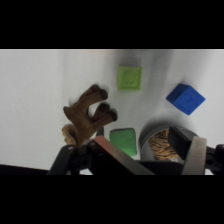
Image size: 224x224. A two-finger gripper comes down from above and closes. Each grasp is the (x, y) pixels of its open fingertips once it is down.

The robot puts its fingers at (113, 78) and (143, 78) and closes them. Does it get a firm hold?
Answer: Yes

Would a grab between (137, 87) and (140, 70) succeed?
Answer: No

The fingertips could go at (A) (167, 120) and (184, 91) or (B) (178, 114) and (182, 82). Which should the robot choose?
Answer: B

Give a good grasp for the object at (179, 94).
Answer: [[168, 109], [194, 84]]

